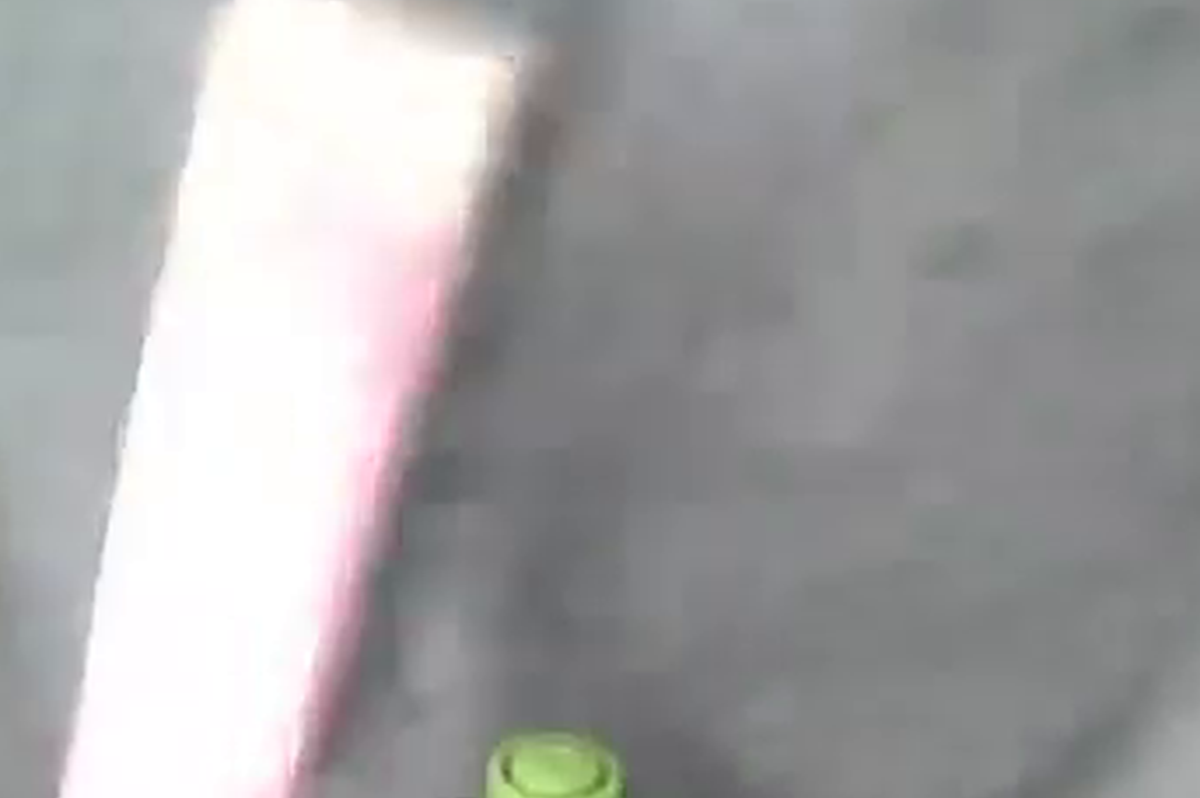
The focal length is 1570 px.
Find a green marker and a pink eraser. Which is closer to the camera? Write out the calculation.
Green marker: at (551, 782), depth ≈ 11.8 cm
Pink eraser: at (351, 127), depth ≈ 9.4 cm
Comparison: 9.4 < 11.8
Closer to the camera: pink eraser
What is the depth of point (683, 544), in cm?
11.6
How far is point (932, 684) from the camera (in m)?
0.121
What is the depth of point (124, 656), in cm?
11.0
